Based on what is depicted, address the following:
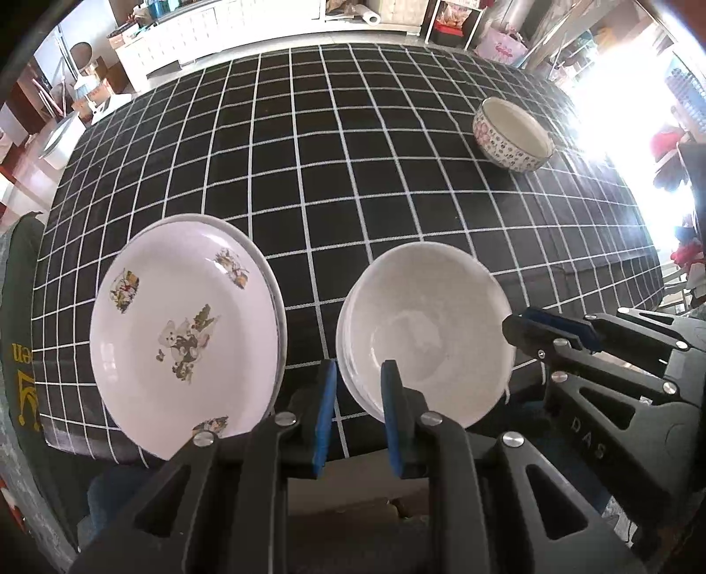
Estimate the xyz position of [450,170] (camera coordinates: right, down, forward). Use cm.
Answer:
(10.2, -13.5, 25.8)

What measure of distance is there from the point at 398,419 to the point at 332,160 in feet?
0.802

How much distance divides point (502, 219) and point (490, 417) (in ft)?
0.653

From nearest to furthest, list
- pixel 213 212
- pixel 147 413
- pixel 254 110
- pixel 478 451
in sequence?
1. pixel 478 451
2. pixel 147 413
3. pixel 213 212
4. pixel 254 110

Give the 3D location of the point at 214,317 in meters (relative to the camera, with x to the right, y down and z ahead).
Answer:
(-0.103, 0.016, 0.177)

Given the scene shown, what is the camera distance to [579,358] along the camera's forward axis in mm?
87

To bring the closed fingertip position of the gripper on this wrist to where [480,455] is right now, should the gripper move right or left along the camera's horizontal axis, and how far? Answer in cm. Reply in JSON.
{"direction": "right", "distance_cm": 3.7}

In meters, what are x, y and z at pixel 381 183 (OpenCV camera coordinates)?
(0.024, -0.108, 0.244)

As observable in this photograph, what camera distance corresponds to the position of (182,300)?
178 mm

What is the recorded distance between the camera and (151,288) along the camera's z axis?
17.4 centimetres

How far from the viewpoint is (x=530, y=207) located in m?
0.261

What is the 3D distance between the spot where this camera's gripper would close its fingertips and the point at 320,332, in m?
0.081

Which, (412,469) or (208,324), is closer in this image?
(412,469)

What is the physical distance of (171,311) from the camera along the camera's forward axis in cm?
17.5

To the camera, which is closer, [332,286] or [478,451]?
[478,451]

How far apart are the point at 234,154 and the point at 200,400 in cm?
24.0

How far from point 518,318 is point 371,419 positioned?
0.427 ft

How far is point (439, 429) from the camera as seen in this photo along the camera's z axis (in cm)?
7.1

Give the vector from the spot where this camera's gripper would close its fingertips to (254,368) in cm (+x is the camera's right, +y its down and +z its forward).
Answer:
(-6.5, 1.1, 3.0)

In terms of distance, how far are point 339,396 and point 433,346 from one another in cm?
8.1

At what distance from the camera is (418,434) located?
0.240ft

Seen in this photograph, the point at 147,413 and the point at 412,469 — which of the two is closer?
the point at 412,469

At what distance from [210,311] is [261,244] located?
7.4 cm

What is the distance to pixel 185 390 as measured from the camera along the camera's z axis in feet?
0.536

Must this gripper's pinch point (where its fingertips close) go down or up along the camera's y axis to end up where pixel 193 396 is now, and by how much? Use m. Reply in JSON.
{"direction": "down", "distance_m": 0.039}

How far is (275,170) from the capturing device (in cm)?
23.8

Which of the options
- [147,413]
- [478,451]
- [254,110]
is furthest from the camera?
[254,110]
